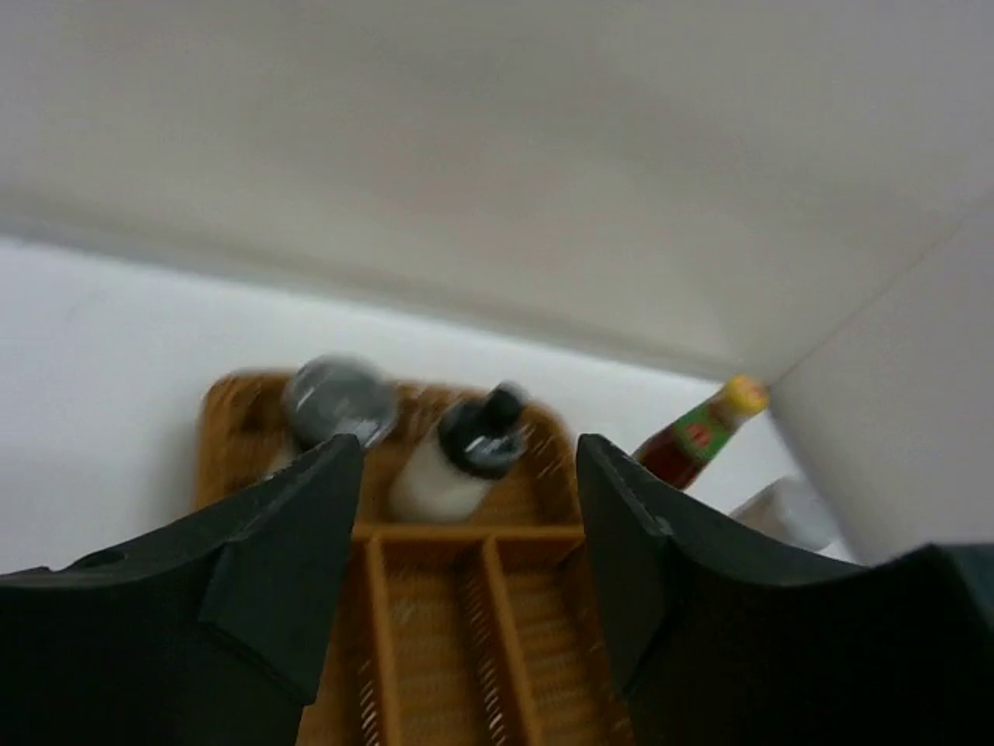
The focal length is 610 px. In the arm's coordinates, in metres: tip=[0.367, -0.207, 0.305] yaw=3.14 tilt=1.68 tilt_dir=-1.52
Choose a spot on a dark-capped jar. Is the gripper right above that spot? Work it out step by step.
Dark-capped jar: at (340, 401)
Going straight down, the gripper lands: below the picture
Error right in the picture ≈ -0.011 m
Error up in the picture ≈ 0.144 m
Picture right, in the arm's axes = (cos(yaw), sin(yaw)) = (cos(3.14), sin(3.14)) = (-1.000, 0.002)
Picture up, in the arm's axes = (-sin(yaw), cos(yaw)) = (-0.002, -1.000)
Move = error right × picture right + error up × picture up = -0.011 × (-1.000, 0.002) + 0.144 × (-0.002, -1.000) = (0.011, -0.144) m
Target = tip + move = (0.367, -0.207) + (0.011, -0.144) = (0.378, -0.351) m
Length of the move = √(0.011² + (-0.144)²) = 0.144 m
Lined up (within 0.02 m)? 0.144 ≥ 0.02, so no
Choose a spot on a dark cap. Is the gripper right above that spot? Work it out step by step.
Dark cap: at (458, 460)
Going straight down, the gripper lands: below the picture
Error right in the picture ≈ 0.074 m
Error up in the picture ≈ 0.152 m
Picture right, in the arm's axes = (cos(yaw), sin(yaw)) = (cos(3.14), sin(3.14)) = (-1.000, 0.002)
Picture up, in the arm's axes = (-sin(yaw), cos(yaw)) = (-0.002, -1.000)
Move = error right × picture right + error up × picture up = 0.074 × (-1.000, 0.002) + 0.152 × (-0.002, -1.000) = (-0.074, -0.152) m
Target = tip + move = (0.367, -0.207) + (-0.074, -0.152) = (0.293, -0.359) m
Length of the move = √((-0.074)² + (-0.152)²) = 0.169 m
Lined up (within 0.02 m)? 0.169 ≥ 0.02, so no
